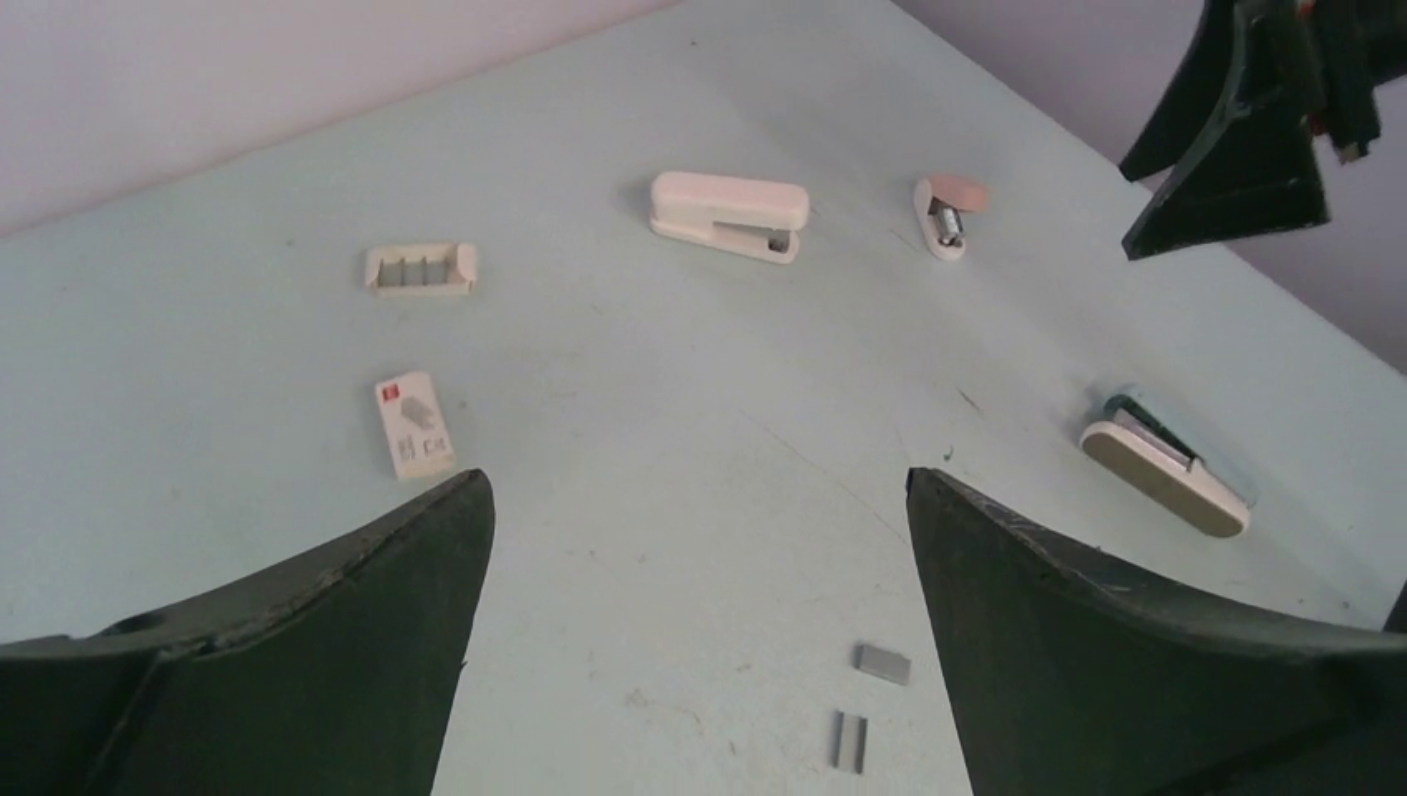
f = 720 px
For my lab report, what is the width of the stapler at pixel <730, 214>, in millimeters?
around 49 millimeters
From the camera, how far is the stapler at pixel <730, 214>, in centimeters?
around 46.9 centimeters
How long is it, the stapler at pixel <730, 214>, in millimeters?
around 102 millimeters
